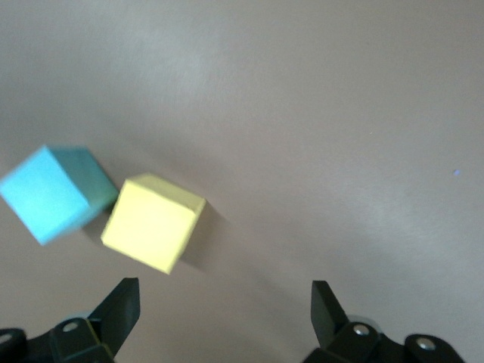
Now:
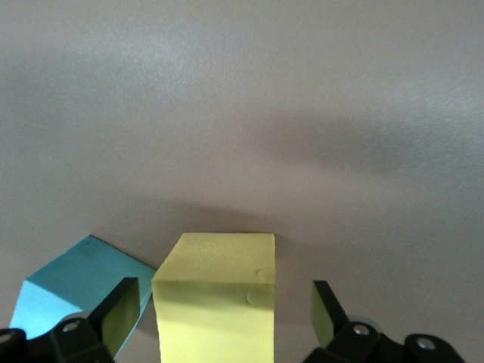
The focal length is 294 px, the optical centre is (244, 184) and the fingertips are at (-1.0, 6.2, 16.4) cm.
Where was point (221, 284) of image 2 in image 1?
[164, 200]
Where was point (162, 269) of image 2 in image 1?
[132, 181]
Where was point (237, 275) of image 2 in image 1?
[175, 200]
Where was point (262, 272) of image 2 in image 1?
[190, 206]
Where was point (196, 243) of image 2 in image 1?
[156, 181]
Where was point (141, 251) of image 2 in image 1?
[114, 174]
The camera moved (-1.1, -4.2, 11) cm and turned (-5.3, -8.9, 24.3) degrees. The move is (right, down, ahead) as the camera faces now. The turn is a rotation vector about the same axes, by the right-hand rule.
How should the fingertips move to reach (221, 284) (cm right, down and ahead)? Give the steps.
In image 1: (164, 200)
Lens distortion: small
Without the rotation = (164, 200) rotated by (5.3, 8.9, -24.3) degrees = (218, 195)
Disparity in y = 195 - 284 = -89 px
Pixels from centre = 195 - 184 = 11 px
Depth = (focal length × move down - pixels from centre × move ahead) / disparity = (294 × (-4.2) - 11 × 11) / (-89) = (-1234.8 - 121) / (-89) = -1355.8 / (-89) = 15.2 cm
Right of the camera = (x - centre x) × depth / focal length = (221 - 244) × 15.2 / 294 = -1.2 cm
Down from the camera = (y - centre y) × depth / focal length = (284 - 184) × 15.2 / 294 = 5.2 cm
From the fingertips = (right, down, depth) - fingertips = (-1.2, 5.2, 15.2) - (-1.0, 6.2, 16.4) = (-0.2, -1.0, -1.2) cm
Between the fingers? maybe
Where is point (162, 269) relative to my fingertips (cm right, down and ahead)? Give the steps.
In image 1: (132, 181)
Lens distortion: small
Without the rotation = (132, 181) rotated by (5.3, 8.9, -24.3) degrees = (183, 190)
Disparity in y = 190 - 269 = -79 px
Pixels from centre = 190 - 184 = 6 px
Depth = (focal length × move down - pixels from centre × move ahead) / disparity = (294 × (-4.2) - 6 × 11) / (-79) = (-1234.8 - 66) / (-79) = -1300.8 / (-79) = 16.5 cm
Right of the camera = (x - centre x) × depth / focal length = (162 - 244) × 16.5 / 294 = -4.6 cm
Down from the camera = (y - centre y) × depth / focal length = (269 - 184) × 16.5 / 294 = 4.8 cm
From the fingertips = (right, down, depth) - fingertips = (-4.6, 4.8, 16.5) - (-1.0, 6.2, 16.4) = (-3.6, -1.4, 0.1) cm
Between the fingers? maybe
